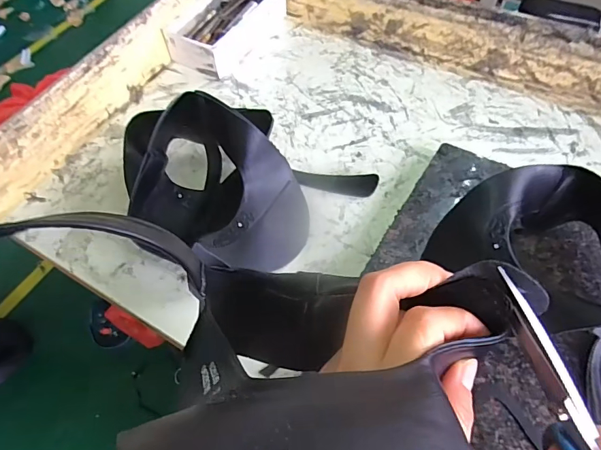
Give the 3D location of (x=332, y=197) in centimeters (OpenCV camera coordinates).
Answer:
(3.8, -3.2, 51.4)

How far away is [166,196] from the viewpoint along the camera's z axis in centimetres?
48.7

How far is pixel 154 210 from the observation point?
477 mm

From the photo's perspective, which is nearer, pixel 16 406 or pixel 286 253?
pixel 286 253

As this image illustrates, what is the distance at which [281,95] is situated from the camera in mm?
628

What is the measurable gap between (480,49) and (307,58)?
25.0 cm

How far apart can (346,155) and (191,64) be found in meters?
0.313

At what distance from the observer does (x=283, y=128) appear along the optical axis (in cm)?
58.8

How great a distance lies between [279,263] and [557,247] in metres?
0.286

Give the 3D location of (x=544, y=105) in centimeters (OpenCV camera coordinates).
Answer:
(32.8, -16.1, 59.6)

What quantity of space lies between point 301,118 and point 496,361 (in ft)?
1.272

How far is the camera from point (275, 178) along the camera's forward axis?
1.562 feet

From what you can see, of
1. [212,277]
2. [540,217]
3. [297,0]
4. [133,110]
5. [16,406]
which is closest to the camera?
[212,277]

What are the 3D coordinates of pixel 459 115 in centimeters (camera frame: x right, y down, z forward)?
(21.4, -14.6, 58.9)

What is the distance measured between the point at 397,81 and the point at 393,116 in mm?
75

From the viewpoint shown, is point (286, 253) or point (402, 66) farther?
point (402, 66)

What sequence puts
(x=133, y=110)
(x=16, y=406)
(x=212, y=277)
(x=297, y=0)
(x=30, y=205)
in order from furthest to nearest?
1. (x=16, y=406)
2. (x=297, y=0)
3. (x=133, y=110)
4. (x=30, y=205)
5. (x=212, y=277)

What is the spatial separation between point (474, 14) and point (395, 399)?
1.981ft

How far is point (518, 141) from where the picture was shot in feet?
1.835

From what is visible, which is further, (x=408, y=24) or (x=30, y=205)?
(x=408, y=24)

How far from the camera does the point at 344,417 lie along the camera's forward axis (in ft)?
0.448

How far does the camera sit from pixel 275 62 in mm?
674

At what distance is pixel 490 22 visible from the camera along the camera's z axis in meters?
0.596
